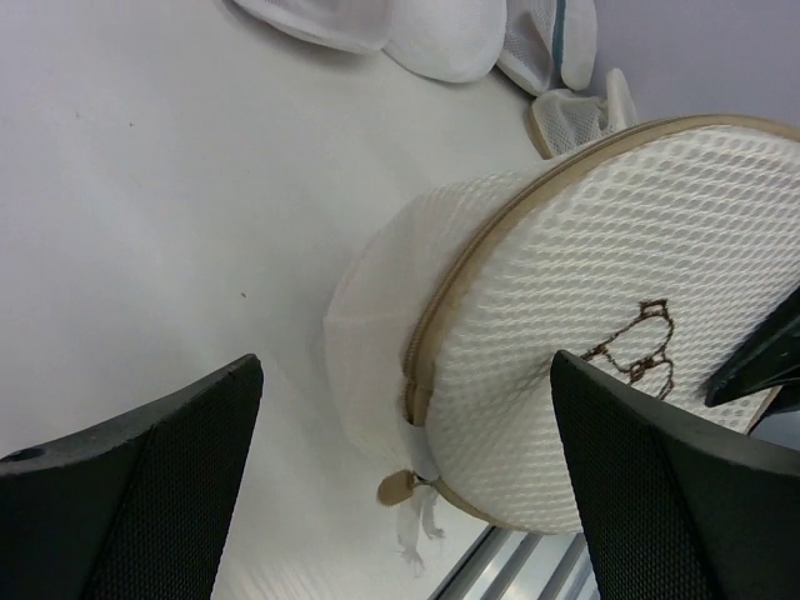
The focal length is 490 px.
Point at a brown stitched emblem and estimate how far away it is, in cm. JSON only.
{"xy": [654, 309], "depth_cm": 15.0}
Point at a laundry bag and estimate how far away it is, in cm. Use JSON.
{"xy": [643, 249], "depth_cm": 13.8}
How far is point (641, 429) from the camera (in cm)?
9.0
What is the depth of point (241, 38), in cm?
41.5
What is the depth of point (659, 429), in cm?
8.6
